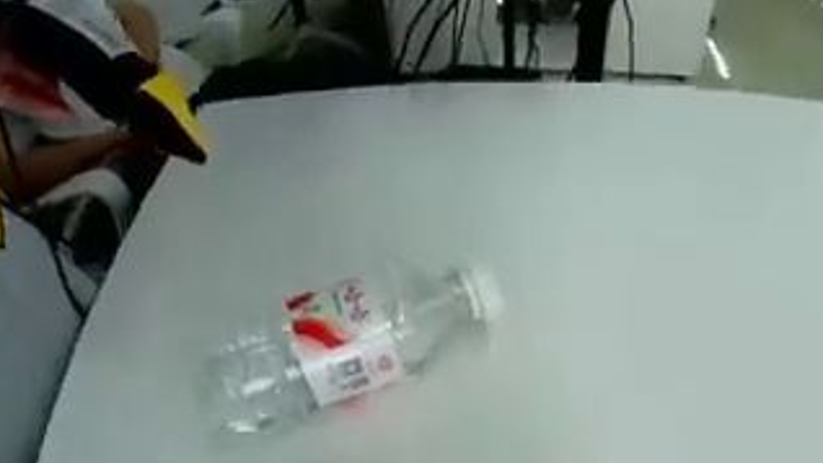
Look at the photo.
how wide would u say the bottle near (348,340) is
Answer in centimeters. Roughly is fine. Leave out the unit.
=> 6
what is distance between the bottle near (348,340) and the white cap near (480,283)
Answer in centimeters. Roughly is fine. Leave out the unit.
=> 8
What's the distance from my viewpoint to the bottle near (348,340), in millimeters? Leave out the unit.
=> 264
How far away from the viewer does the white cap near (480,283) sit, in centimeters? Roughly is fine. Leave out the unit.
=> 30
